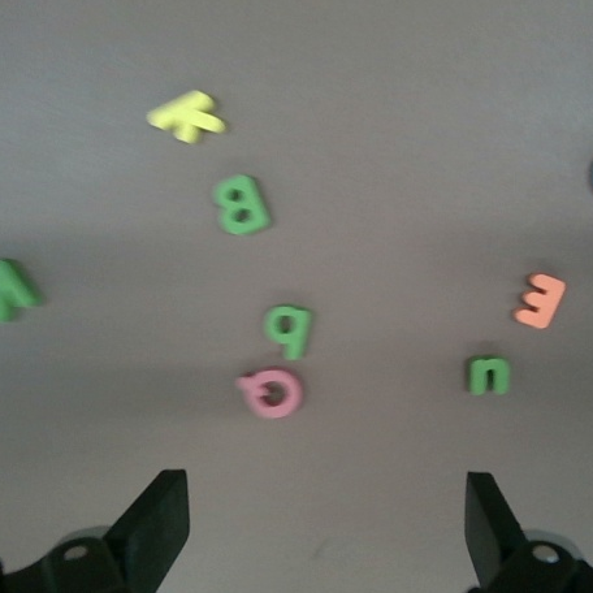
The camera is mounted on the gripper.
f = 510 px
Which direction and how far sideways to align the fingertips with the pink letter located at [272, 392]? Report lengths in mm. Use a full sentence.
Taken left-right from the claw, the pink letter located at [272, 392] is located 44 millimetres to the left.
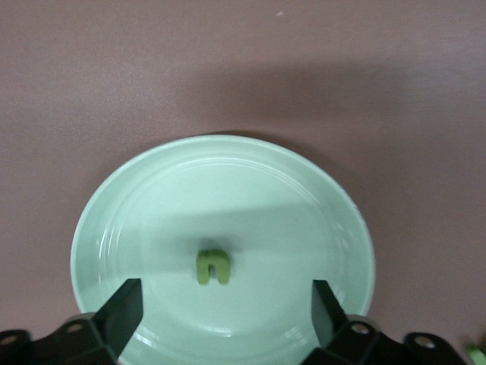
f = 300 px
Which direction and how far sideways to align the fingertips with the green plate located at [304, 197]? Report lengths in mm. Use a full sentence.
Taken left-right from the claw, the green plate located at [304, 197] is located 50 millimetres to the right.
